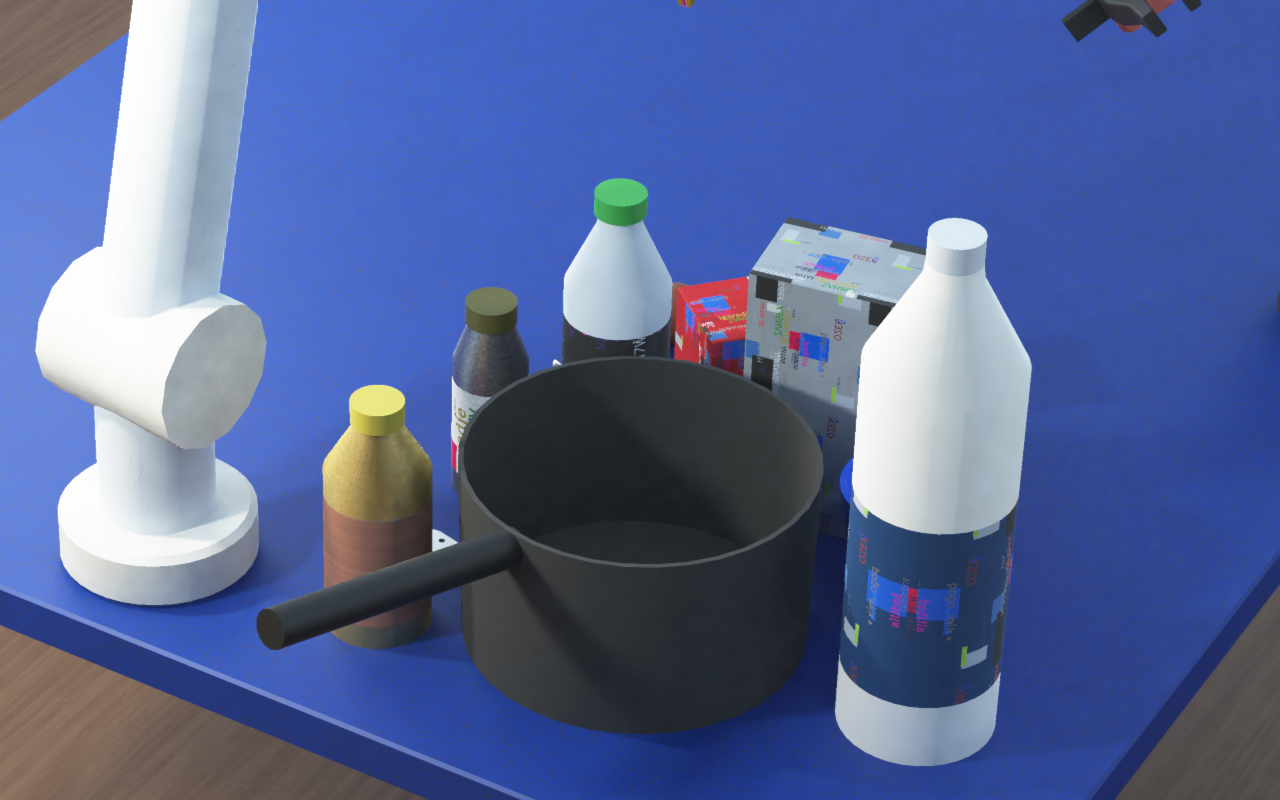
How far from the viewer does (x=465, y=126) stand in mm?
2781

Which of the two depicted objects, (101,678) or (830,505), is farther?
(101,678)

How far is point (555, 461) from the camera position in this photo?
7.791ft

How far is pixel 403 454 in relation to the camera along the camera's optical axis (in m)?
2.258

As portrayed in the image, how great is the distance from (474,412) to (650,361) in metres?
0.113

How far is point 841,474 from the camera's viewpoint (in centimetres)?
233.1

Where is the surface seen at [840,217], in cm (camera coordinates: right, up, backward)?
(13.0, 11.8, -270.1)

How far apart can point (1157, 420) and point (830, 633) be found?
30.1 centimetres

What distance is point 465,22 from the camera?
289.8cm

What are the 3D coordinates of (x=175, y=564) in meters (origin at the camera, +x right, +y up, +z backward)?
(-0.259, -0.092, -2.319)

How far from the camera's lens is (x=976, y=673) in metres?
2.218

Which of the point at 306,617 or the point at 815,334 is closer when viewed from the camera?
the point at 306,617

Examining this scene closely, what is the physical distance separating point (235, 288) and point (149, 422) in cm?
35.3

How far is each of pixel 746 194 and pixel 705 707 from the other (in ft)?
1.820

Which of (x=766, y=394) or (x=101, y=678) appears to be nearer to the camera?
(x=766, y=394)

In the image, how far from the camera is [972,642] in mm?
2203

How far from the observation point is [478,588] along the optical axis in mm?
2265
